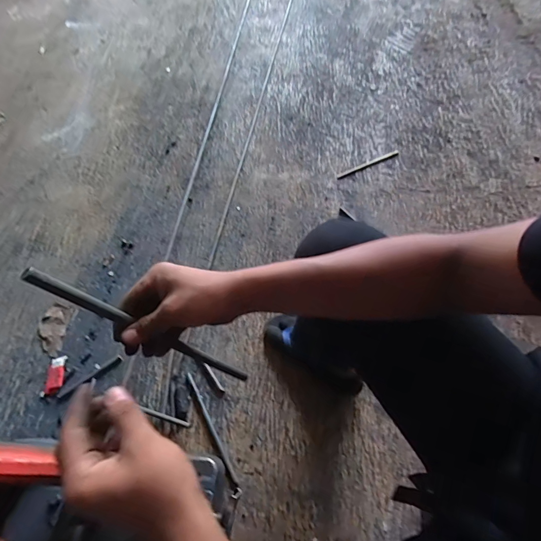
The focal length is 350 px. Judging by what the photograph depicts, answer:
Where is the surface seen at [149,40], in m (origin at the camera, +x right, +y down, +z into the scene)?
(-0.558, -1.059, 1.626)

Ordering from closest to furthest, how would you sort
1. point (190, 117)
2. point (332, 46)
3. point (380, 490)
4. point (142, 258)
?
point (380, 490) → point (142, 258) → point (190, 117) → point (332, 46)

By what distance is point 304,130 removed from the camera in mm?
1242

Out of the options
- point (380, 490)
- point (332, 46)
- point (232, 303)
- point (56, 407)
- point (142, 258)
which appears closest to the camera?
point (232, 303)

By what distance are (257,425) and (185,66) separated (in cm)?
143.3

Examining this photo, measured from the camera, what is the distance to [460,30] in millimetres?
1499

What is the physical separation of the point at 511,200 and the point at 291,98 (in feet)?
2.702

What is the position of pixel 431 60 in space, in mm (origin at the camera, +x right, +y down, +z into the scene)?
(631, -826, 1389)

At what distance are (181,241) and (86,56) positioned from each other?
118.9 cm

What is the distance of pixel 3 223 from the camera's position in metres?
1.124

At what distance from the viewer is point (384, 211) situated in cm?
103.9

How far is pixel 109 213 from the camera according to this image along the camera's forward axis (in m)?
1.098

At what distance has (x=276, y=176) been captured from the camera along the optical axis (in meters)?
1.126

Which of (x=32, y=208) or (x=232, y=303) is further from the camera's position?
(x=32, y=208)

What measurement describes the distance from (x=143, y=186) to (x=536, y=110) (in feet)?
4.462

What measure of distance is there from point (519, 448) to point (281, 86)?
137.5 cm

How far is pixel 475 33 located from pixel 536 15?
9.34 inches

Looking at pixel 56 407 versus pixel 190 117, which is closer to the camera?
pixel 56 407

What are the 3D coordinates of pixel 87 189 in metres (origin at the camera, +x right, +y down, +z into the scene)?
(-0.605, -0.269, 1.163)

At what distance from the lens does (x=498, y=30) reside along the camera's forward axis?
145.2 centimetres

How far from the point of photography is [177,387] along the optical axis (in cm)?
81.0

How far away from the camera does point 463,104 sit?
1254mm

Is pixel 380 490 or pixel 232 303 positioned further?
pixel 380 490
